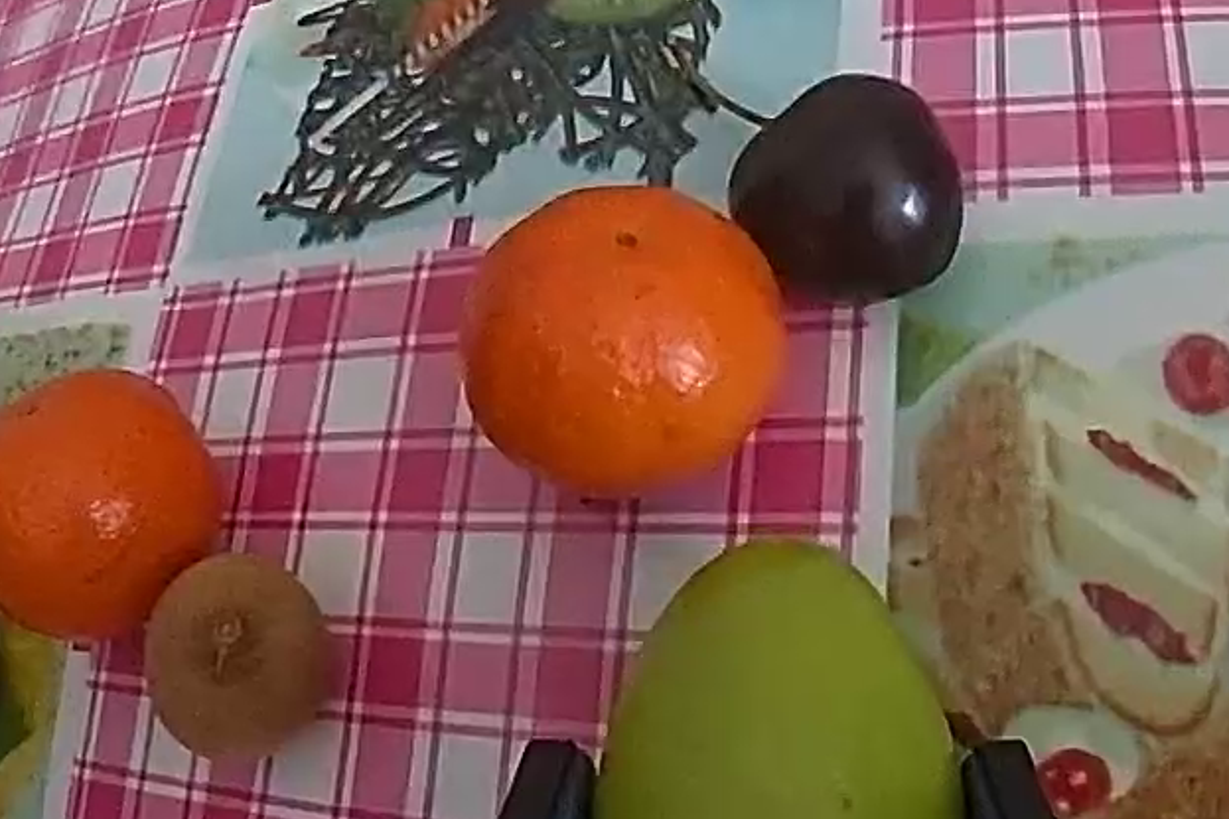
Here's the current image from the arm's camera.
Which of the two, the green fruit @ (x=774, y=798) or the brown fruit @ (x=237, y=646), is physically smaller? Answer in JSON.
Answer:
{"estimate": "brown fruit"}
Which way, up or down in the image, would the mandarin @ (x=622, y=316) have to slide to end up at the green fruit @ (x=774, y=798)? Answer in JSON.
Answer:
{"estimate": "down"}
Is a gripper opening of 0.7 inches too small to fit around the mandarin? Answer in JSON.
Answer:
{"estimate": true}
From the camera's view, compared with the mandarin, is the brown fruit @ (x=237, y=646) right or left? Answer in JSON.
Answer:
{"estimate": "left"}
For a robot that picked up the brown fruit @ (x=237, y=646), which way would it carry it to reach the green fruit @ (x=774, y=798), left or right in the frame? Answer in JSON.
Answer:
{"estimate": "right"}
